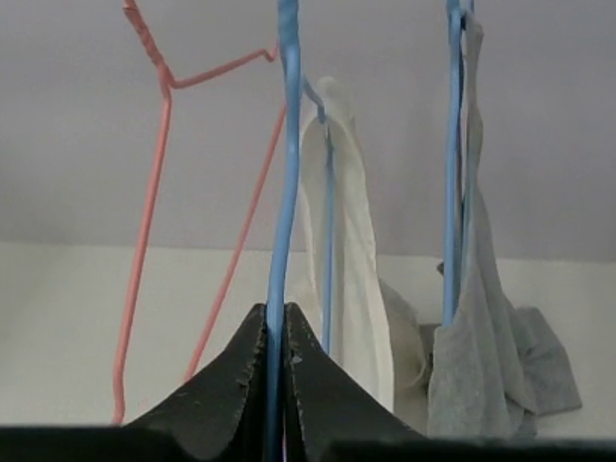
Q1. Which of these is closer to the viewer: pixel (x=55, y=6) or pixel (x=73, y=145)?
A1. Pixel (x=55, y=6).

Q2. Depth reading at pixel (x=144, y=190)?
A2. About 0.764 meters.

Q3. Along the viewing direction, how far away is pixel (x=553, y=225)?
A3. About 0.689 meters.

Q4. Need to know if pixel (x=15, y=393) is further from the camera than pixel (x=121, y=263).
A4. No.

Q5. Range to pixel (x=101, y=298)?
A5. About 0.769 meters.

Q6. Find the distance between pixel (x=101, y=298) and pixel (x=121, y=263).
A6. About 0.065 meters.

